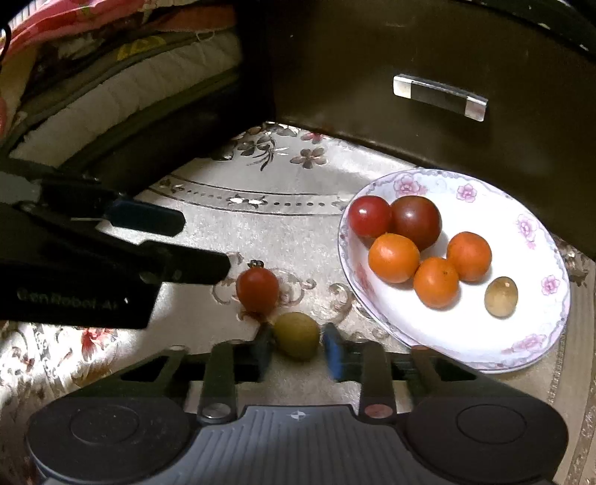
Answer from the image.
Does the width of the small red tomato at (x=369, y=214) exceed 6 cm? -> no
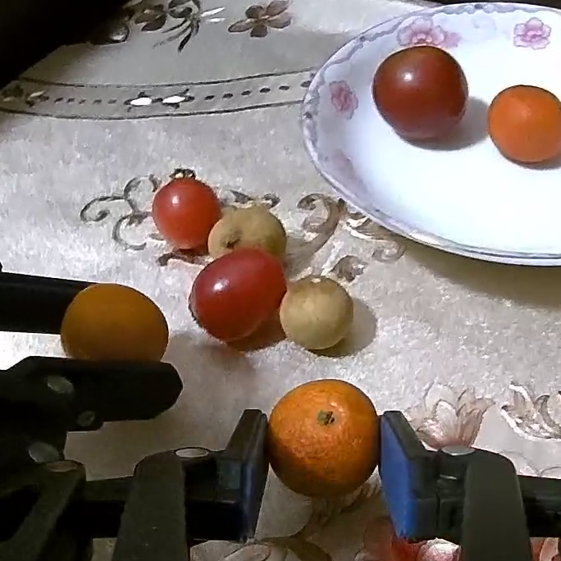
Does the width of the dark tomato at (x=421, y=91) exceed 2 cm? -> yes
